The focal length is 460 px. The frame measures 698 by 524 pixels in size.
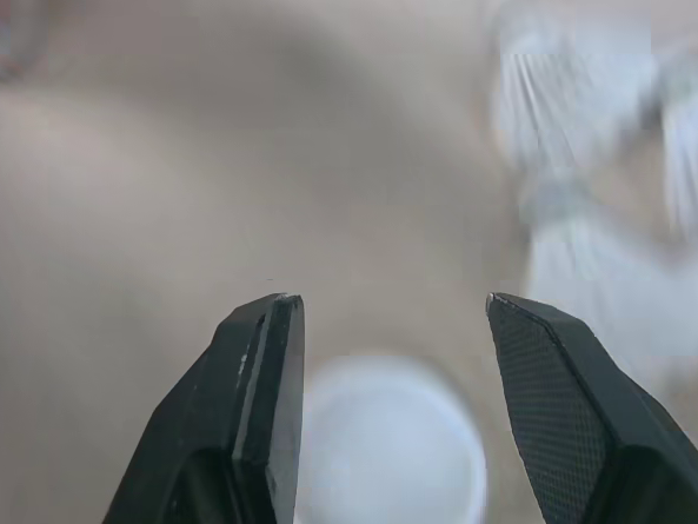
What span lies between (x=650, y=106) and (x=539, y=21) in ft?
0.206

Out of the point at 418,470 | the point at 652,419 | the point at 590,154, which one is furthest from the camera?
the point at 590,154

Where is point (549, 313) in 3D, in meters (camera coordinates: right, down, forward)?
(0.036, 0.009, 0.082)

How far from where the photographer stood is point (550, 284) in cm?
16.6

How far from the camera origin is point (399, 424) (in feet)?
0.500

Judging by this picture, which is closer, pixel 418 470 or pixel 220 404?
pixel 220 404

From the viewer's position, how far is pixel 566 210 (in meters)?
0.177

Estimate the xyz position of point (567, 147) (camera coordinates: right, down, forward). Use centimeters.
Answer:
(8.9, -4.6, 18.6)

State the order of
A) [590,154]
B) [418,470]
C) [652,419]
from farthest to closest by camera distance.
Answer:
[590,154], [418,470], [652,419]

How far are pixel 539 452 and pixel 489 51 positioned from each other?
18.6 centimetres

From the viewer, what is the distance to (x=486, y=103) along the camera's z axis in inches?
7.82

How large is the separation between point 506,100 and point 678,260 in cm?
9.2

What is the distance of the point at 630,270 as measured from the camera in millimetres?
165

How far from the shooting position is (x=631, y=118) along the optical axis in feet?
0.611

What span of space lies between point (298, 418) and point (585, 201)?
0.146 meters

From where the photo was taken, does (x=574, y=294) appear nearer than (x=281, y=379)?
No

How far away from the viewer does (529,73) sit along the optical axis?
0.657 ft

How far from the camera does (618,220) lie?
17.2cm

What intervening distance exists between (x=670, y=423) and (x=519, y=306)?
0.104 ft

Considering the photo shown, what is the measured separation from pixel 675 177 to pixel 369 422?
14.2cm

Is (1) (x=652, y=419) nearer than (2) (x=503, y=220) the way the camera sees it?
Yes

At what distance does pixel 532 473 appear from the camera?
8.0 centimetres

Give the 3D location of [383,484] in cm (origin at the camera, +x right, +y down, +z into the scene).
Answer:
(1.1, 7.1, 14.7)
